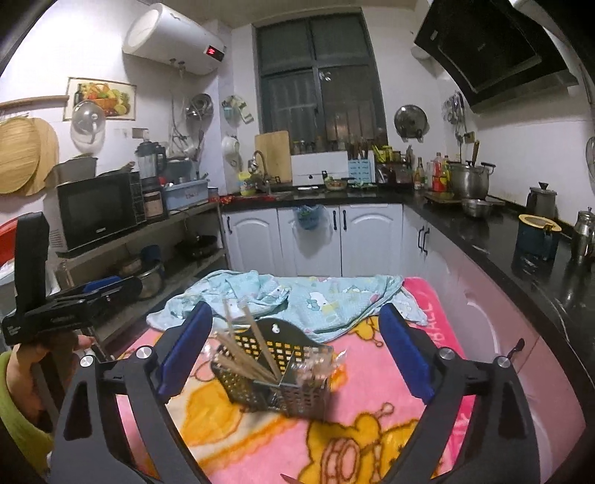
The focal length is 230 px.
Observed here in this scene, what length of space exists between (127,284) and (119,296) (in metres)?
0.014

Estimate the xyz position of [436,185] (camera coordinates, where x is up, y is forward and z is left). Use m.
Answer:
(0.404, 1.311, -0.962)

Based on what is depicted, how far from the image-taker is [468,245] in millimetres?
478

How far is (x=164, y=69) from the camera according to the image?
1.186 meters

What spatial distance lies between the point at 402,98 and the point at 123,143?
2.146 m

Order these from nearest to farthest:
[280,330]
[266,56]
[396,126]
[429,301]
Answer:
1. [280,330]
2. [429,301]
3. [396,126]
4. [266,56]

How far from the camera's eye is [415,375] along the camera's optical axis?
7.5 cm

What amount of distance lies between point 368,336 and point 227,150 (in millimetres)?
1790

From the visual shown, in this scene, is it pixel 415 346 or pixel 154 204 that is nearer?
pixel 415 346

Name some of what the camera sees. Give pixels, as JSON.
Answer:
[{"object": "microwave", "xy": [97, 212]}]

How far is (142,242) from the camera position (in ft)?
4.201

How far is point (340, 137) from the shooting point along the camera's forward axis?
6.042 ft

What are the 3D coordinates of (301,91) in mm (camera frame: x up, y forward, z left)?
(1477, 1846, -59)

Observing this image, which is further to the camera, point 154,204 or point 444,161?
point 444,161

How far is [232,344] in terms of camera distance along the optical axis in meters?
0.262

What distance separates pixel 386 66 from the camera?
1.430 m

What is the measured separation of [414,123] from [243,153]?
60.82 inches

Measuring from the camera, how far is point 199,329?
0.340 feet
